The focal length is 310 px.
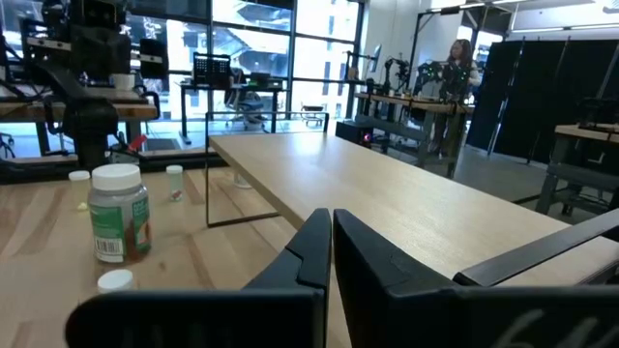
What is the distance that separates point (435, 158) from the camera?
3.424 m

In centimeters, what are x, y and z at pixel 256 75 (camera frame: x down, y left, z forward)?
(-130.3, 68.3, 423.5)

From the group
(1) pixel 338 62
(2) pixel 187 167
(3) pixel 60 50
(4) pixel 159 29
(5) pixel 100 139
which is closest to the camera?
(3) pixel 60 50

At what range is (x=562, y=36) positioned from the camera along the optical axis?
3.750m

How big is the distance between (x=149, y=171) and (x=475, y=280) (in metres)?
0.692

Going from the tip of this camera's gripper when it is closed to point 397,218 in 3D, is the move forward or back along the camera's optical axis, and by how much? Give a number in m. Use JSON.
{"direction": "forward", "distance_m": 0.121}

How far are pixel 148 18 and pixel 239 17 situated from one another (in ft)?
3.453

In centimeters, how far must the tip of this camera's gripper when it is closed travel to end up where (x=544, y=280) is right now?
13.9

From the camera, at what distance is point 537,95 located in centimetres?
391.0

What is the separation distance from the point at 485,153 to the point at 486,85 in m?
0.953

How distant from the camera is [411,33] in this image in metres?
4.138

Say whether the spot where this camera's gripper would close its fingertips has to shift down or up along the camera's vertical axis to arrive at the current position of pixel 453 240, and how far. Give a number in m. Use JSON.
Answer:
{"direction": "down", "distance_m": 0.026}

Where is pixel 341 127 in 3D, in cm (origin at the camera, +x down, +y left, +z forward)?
(-54.7, -41.4, 379.7)

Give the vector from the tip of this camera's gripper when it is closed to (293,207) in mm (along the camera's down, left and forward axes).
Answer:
(7, 21, 126)

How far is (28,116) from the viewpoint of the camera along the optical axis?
1.325 metres

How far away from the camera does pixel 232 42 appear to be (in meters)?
4.000

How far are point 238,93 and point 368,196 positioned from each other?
4.286 metres

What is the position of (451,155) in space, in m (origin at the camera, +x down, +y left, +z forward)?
(-0.191, -1.573, 3.431)

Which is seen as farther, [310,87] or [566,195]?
[310,87]

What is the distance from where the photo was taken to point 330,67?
464.0cm

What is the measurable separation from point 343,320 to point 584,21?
4.964 metres

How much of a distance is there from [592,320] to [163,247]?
458 mm

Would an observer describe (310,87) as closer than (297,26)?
No

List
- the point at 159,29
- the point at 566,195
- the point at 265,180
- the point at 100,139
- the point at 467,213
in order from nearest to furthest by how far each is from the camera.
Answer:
the point at 467,213 < the point at 265,180 < the point at 100,139 < the point at 566,195 < the point at 159,29

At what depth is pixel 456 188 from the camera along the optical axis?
306mm

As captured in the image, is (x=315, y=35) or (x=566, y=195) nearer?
(x=566, y=195)

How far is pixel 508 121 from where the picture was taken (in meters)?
4.176
